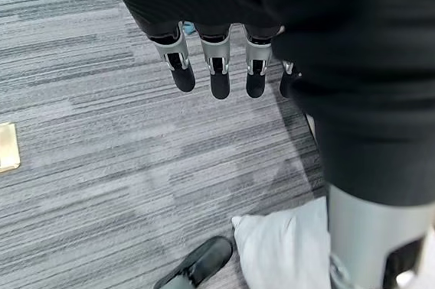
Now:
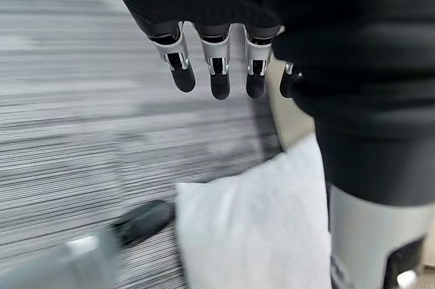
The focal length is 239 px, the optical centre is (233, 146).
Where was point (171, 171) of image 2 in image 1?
[224, 206]
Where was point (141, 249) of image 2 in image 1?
[211, 284]
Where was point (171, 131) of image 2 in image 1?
[217, 167]
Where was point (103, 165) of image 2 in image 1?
[163, 209]
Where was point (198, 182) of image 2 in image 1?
[252, 213]
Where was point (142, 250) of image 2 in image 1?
[212, 285]
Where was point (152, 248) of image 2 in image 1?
[220, 283]
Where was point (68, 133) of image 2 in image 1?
[129, 185]
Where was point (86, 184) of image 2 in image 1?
[152, 230]
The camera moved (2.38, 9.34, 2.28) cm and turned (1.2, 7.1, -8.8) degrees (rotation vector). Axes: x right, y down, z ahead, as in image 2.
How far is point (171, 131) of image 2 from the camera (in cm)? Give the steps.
Same point in image 1: (217, 167)
Lens distortion: small
Without the rotation = (217, 167) rotated by (-1.2, -7.1, 8.8) degrees = (183, 167)
Disparity in y = 167 - 131 = 36 px
Pixels from centre = 167 - 146 = 21 px
Depth = (focal length * move down - pixels from centre * move ahead) / disparity = (239 * 9.34 - 21 * 2.28) / 36 = (2232.26 - 47.88) / 36 = 2184.38 / 36 = 60.7 cm
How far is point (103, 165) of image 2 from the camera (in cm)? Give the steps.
Same point in image 1: (163, 209)
Lens distortion: small
Without the rotation = (163, 209) rotated by (-1.2, -7.1, 8.8) degrees = (119, 203)
Disparity in y = 203 - 165 = 38 px
Pixels from centre = 203 - 146 = 57 px
Depth = (focal length * move down - pixels from centre * move ahead) / disparity = (239 * 9.34 - 57 * 2.28) / 38 = (2232.26 - 129.96) / 38 = 2102.3 / 38 = 55.3 cm
